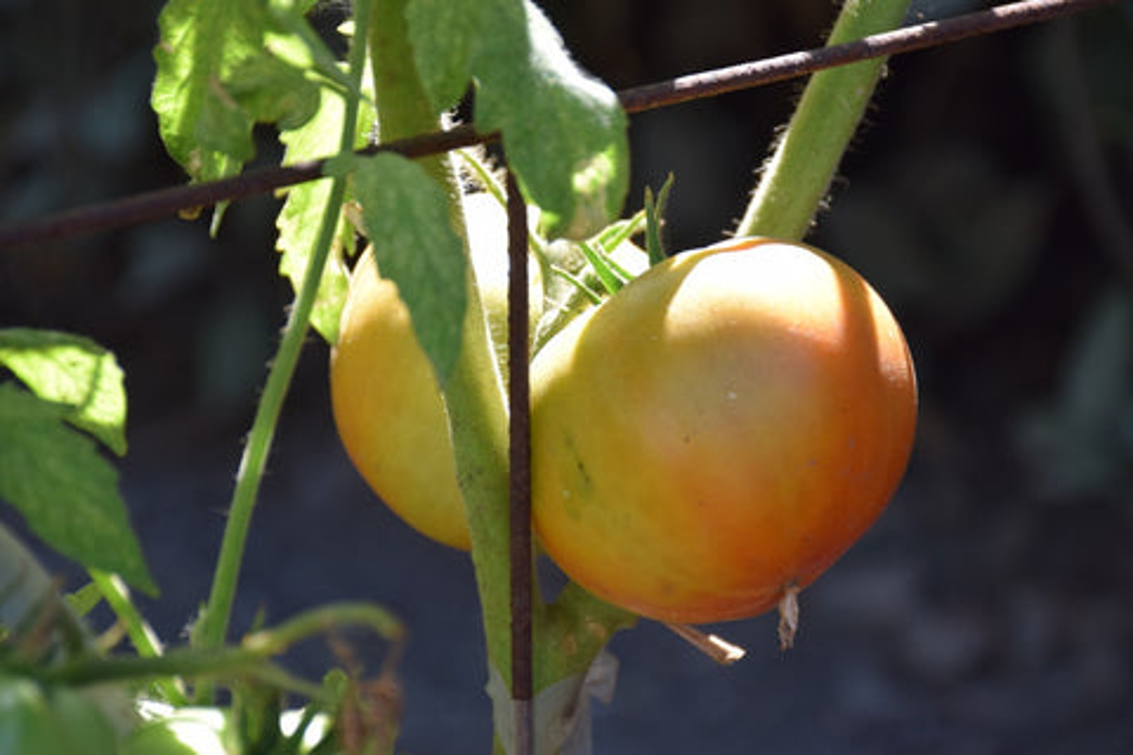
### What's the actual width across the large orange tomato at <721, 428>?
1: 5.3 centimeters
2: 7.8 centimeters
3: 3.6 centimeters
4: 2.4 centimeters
2

